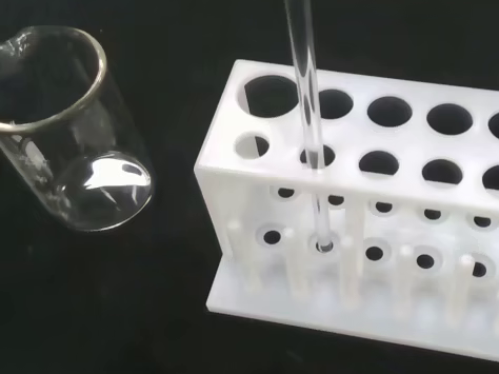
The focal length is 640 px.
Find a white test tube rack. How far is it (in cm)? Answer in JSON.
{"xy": [468, 194], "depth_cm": 27.6}
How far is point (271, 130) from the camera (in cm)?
29.9
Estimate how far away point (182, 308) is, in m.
0.347
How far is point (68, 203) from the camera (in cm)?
35.1
